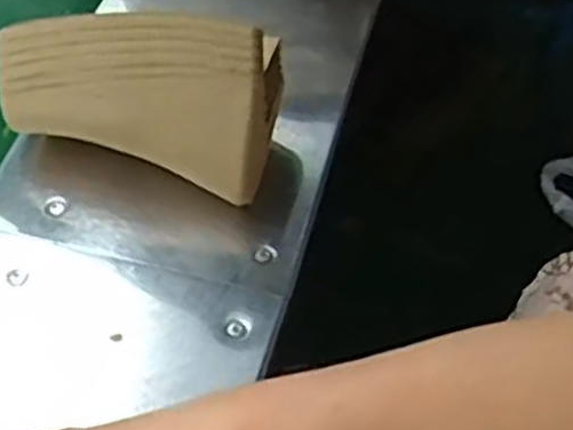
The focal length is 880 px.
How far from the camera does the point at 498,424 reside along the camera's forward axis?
360 millimetres

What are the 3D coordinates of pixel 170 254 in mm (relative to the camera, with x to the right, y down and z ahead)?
(-78, 27, 596)

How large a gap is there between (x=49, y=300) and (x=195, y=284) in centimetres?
9.6

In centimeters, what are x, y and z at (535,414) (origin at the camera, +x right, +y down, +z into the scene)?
(10.1, 8.1, 35.9)

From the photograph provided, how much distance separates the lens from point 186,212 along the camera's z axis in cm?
61.7

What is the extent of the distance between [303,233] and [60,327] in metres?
0.178

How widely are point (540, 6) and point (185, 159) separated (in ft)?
3.020

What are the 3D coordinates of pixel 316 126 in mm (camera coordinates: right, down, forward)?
(32, -97, 956)

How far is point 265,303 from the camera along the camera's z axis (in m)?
0.581

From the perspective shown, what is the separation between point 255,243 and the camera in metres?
0.610

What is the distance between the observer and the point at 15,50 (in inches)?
23.81

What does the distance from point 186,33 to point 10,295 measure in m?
0.209

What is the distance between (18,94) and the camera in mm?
601

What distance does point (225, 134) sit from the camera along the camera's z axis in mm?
591

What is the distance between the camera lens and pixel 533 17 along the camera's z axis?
4.534 ft

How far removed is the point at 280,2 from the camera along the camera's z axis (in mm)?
820
